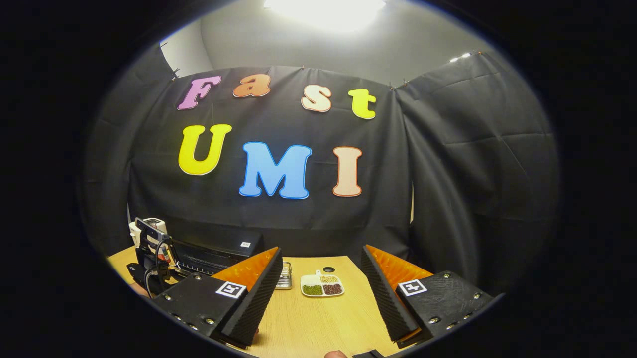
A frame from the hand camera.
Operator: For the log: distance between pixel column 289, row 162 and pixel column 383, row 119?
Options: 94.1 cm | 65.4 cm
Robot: 65.4 cm
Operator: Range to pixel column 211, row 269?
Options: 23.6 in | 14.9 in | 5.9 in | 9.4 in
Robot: 14.9 in
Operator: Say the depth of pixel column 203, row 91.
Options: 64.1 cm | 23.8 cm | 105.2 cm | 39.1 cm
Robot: 64.1 cm
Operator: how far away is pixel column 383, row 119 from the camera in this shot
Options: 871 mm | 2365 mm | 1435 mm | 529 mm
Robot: 871 mm
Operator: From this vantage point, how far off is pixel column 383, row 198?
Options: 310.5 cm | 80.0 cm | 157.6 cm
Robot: 80.0 cm
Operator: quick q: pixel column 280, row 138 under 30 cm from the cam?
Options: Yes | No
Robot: No
